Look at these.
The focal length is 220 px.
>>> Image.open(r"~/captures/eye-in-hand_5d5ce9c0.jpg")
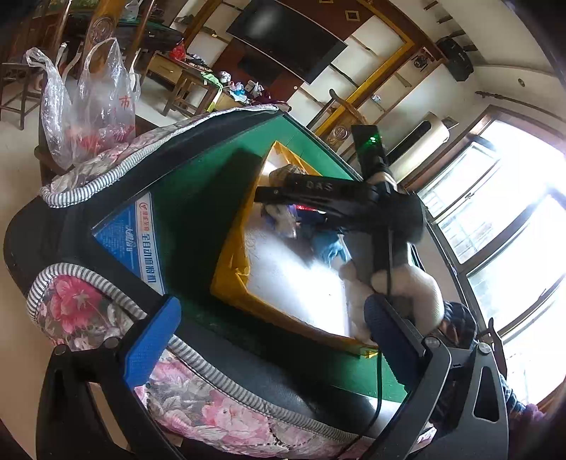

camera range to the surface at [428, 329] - 135 mm
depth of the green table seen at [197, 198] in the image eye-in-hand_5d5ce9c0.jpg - 224 mm
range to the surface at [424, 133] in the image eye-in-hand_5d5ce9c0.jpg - 1674 mm
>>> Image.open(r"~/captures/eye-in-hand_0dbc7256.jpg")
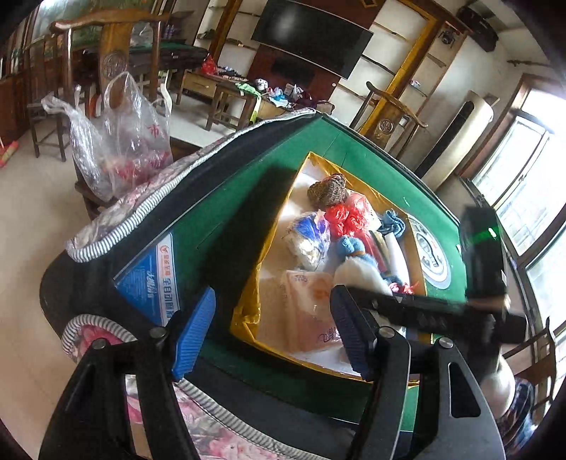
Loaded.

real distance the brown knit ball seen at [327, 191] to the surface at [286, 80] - 2493 mm
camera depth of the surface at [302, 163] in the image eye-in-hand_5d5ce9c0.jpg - 379 mm
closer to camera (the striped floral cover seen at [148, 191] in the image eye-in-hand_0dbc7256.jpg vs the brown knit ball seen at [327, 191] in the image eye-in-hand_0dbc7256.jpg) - the striped floral cover
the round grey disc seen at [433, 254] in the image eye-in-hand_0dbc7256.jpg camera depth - 401 mm
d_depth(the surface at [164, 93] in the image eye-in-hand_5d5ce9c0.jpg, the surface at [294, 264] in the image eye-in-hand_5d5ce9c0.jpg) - 1521 mm
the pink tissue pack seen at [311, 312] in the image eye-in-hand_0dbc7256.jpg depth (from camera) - 169 mm
